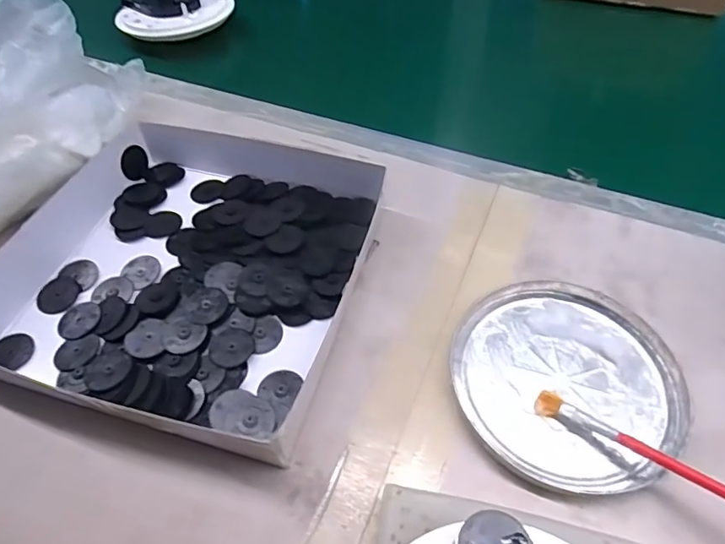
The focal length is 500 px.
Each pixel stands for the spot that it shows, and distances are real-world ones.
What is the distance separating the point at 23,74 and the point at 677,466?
0.453 meters

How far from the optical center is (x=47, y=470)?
0.271 meters

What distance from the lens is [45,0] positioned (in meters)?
0.386

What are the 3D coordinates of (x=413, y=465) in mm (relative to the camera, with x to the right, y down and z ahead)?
(27, 102, 265)

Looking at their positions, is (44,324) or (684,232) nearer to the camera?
(44,324)

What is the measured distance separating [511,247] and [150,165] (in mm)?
292

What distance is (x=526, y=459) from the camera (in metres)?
0.265

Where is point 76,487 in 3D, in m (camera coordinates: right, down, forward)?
(-0.151, 0.114, 0.266)

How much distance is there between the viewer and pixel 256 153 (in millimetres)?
392

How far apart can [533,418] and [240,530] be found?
0.541ft

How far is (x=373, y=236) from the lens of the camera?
1.191 ft

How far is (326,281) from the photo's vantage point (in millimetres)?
328

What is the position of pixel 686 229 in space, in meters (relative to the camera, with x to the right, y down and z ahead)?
(0.237, -0.031, 0.364)

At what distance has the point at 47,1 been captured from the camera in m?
0.386

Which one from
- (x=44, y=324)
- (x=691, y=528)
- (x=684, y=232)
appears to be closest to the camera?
(x=691, y=528)

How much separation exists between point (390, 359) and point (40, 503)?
0.656 feet

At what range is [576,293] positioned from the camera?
0.323 m

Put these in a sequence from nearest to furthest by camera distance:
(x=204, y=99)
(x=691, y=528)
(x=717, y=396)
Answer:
(x=691, y=528) → (x=717, y=396) → (x=204, y=99)

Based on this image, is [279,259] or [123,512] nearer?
[123,512]

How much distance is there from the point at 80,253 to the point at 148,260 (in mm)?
52

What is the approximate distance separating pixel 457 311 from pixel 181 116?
300 millimetres

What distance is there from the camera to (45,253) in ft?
1.104

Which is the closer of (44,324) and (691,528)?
(691,528)
